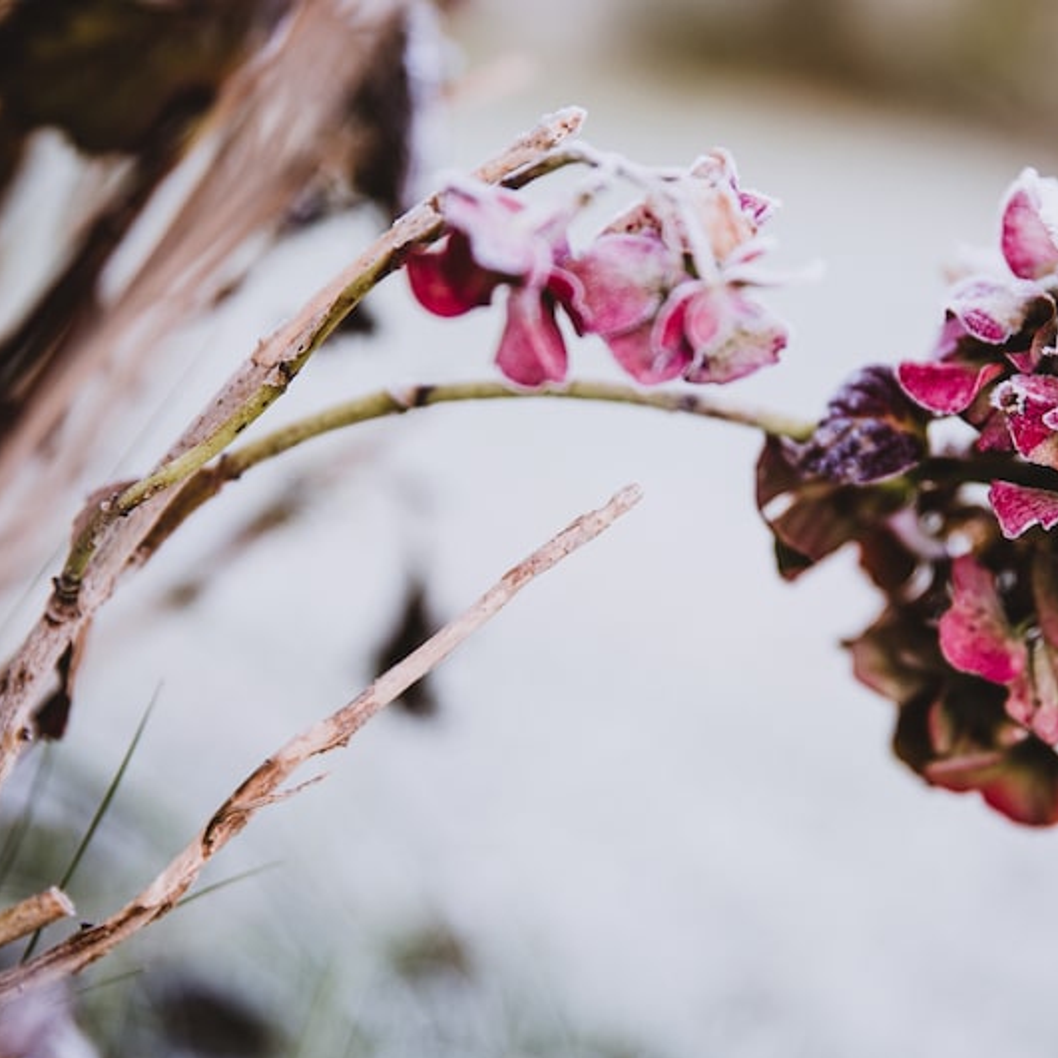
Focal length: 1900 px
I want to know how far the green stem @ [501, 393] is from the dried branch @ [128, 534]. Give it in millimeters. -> 78 mm
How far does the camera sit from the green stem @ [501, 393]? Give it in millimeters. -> 365 mm
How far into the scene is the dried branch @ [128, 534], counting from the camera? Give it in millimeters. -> 368 mm
